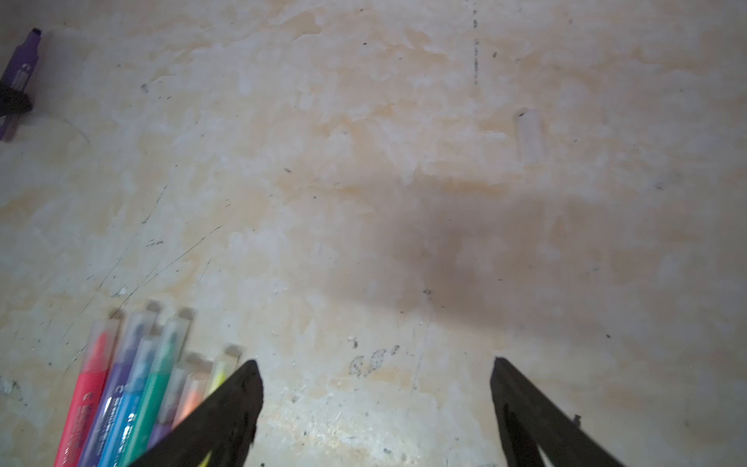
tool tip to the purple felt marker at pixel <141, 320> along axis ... 9.4 centimetres
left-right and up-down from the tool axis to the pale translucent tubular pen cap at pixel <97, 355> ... left 22.0 centimetres, then down 8.6 centimetres
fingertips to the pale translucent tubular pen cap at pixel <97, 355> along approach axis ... 7.8 centimetres
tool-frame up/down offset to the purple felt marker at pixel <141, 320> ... down 6.7 centimetres
